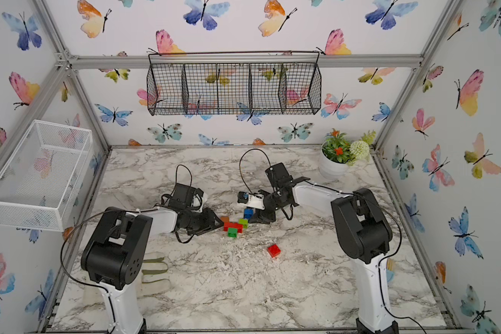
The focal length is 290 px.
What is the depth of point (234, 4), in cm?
85.0
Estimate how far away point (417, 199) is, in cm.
103.6
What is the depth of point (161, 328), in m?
0.794
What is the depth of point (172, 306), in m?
0.827
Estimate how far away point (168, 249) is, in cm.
93.9
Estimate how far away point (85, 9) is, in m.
0.849
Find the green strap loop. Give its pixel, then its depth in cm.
(151, 271), 89.0 cm
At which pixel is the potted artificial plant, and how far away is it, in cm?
(339, 154), 100.8 cm
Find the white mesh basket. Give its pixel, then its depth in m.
(43, 175), 0.880 m
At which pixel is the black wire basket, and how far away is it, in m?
(190, 83), 1.002 m
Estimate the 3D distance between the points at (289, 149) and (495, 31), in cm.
70.0
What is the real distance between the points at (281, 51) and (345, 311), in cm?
82.6
